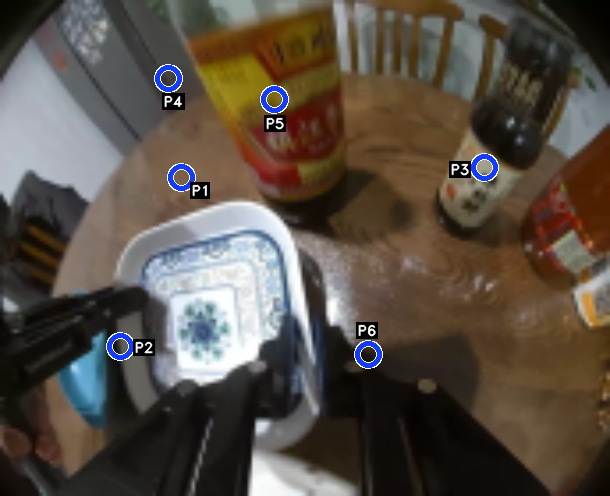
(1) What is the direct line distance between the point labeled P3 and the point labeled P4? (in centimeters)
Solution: ~108.0 cm.
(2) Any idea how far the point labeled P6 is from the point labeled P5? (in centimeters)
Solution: ~14.4 cm.
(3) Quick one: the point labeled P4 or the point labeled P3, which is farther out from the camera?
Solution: The point labeled P4.
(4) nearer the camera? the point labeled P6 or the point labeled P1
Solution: The point labeled P6.
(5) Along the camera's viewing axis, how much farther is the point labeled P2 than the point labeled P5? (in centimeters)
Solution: ~4.7 cm.
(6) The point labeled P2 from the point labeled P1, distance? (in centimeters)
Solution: ~18.2 cm.
